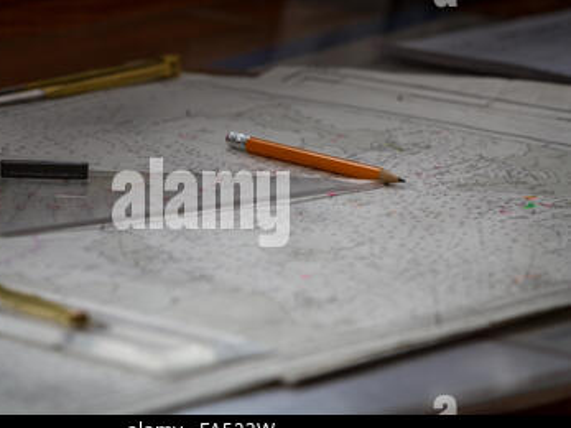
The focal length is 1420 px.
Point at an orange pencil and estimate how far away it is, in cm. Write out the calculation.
Position in the image: (310, 158)
Endpoints: (227, 139), (403, 181)
Span in the image = √((403 − 227)² + (181 − 139)²) = 181 px
True span ≈ 15.5 cm
Depth = focal length × true span ÷ span in the image = 1420 × 15.5 ÷ 181 = 121.6 cm
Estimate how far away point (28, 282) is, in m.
0.993
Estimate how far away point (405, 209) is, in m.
1.116
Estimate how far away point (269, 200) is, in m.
1.136
